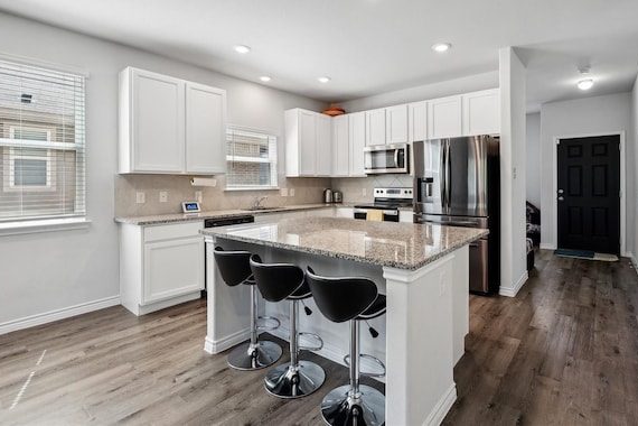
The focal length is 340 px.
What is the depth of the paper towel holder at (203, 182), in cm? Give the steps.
Endpoints: (190, 181), (217, 182)
Actual size ≈ 32.3 cm
Size in the image = √((217 - 190)² + (182 - 181)²) = 27 px
Distance from the camera = focal length × actual size / size in the image = 340 × 32.3 / 27 = 406.7 cm
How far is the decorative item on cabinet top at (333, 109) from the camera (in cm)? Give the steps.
Endpoints: (322, 112), (344, 108)
Actual size ≈ 38.3 cm
Size in the image = √((344 - 322)² + (112 - 108)²) = 22 px
Distance from the camera = focal length × actual size / size in the image = 340 × 38.3 / 22 = 591.9 cm
